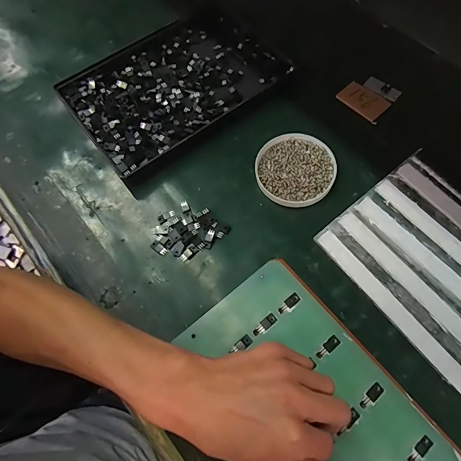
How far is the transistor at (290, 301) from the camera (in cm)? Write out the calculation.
Edges: (279, 313), (298, 294)
Physical size ≈ 2.7 cm
Apparent size = √((298 - 279)² + (313 - 294)²) = 27 px
Focal length ≈ 350 px
Distance from the camera = focal length · physical size / apparent size = 350 · 2.7 / 27 = 35.0 cm
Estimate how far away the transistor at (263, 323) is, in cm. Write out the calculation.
Edges: (254, 334), (274, 315)
Physical size ≈ 2.8 cm
Apparent size = √((274 - 254)² + (334 - 315)²) = 28 px
Distance from the camera = focal length · physical size / apparent size = 350 · 2.8 / 28 = 35.0 cm
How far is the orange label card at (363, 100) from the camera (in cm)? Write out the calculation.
Edges: (344, 87), (383, 114)
Physical size ≈ 6.5 cm
Apparent size = √((383 - 344)² + (114 - 87)²) = 47 px
Distance from the camera = focal length · physical size / apparent size = 350 · 6.5 / 47 = 48.4 cm
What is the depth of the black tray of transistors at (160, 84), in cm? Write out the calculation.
Edges: (89, 137), (252, 33)
Physical size ≈ 27.3 cm
Apparent size = √((252 - 89)² + (137 - 33)²) = 193 px
Distance from the camera = focal length · physical size / apparent size = 350 · 27.3 / 193 = 49.5 cm
